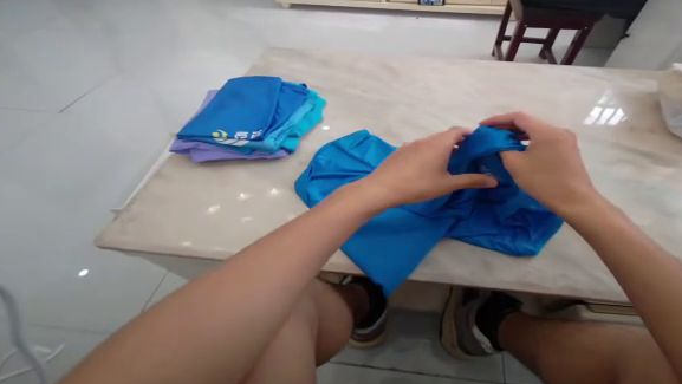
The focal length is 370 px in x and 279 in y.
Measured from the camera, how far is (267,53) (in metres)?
0.97

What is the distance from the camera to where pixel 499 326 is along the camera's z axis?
26.56 inches

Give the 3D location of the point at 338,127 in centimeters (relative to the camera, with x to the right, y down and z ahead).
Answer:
(-0.5, -17.1, 73.7)

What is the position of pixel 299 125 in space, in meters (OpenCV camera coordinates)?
(-0.081, -0.169, 0.713)

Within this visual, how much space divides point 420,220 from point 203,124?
17.29 inches

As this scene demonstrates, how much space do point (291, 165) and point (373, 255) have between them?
0.26 m

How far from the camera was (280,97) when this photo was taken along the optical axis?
721mm

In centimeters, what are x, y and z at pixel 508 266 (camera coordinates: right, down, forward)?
(23.5, 13.6, 53.1)

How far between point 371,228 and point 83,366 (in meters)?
0.34

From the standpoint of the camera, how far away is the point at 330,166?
26.44 inches

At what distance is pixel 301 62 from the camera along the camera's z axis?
900 mm

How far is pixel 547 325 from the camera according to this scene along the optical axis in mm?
536

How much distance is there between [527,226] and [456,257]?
124mm

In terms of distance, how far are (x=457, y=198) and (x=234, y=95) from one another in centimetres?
49.7

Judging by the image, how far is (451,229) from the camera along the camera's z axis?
552 millimetres

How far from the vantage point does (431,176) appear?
14.34 inches

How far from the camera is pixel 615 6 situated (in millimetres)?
928
